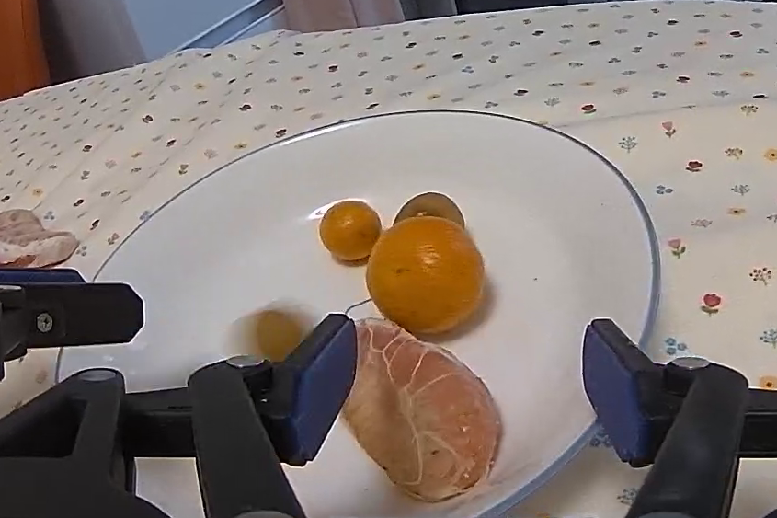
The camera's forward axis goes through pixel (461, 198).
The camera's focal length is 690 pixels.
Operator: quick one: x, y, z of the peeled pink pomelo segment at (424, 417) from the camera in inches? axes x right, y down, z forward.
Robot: (-0.4, 2.1, 5.6)
